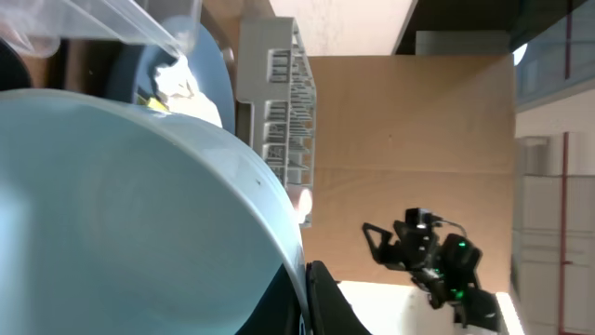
What's the depth to the spot at 499,307 in m?
0.525
What's the range from the camera to the spot at 96,302 in m?
0.125
depth from camera for the spot at 296,308
Answer in m.
0.065
